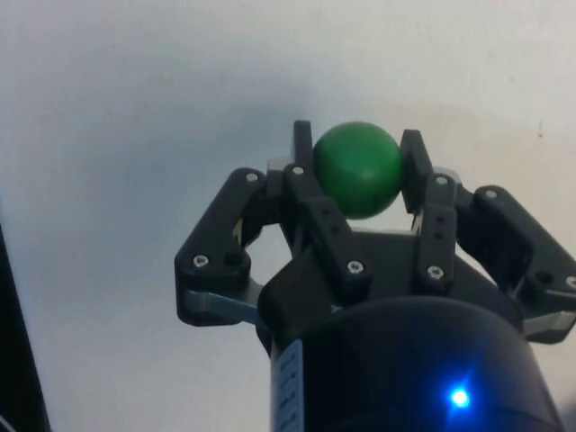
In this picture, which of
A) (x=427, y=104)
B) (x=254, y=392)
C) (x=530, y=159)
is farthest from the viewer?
(x=254, y=392)

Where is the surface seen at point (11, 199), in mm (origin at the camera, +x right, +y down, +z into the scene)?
(-185, -17, 367)

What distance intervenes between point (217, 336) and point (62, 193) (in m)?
0.167

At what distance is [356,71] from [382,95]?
0.022m

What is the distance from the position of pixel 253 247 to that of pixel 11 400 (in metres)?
0.285

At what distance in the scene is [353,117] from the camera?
328 millimetres

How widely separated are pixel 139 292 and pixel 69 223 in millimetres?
76

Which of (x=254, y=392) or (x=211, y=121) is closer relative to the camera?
(x=211, y=121)

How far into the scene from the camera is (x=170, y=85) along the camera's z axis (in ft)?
1.035

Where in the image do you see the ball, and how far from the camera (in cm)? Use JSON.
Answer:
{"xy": [357, 170], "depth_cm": 20.0}

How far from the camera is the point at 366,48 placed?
30.2 cm

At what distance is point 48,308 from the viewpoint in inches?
16.97

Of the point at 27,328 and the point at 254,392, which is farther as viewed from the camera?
the point at 254,392

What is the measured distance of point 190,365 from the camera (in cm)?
47.3

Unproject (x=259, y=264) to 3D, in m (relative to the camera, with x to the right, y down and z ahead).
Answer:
(-0.022, 0.028, 0.399)

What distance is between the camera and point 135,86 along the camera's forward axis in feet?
1.038

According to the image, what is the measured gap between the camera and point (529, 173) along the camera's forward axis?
1.155ft

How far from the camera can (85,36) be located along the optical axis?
29.9 cm
